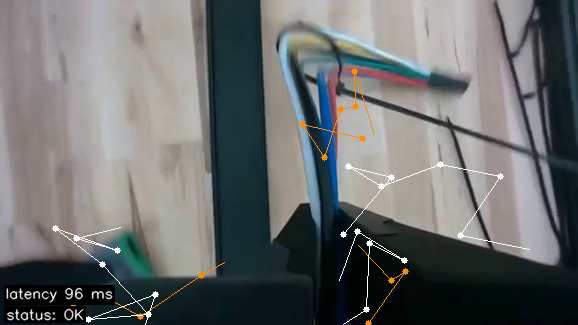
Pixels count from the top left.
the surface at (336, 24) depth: 28.7 cm
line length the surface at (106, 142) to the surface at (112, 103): 3.6 cm
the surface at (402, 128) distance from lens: 29.0 cm
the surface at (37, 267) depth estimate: 25.3 cm
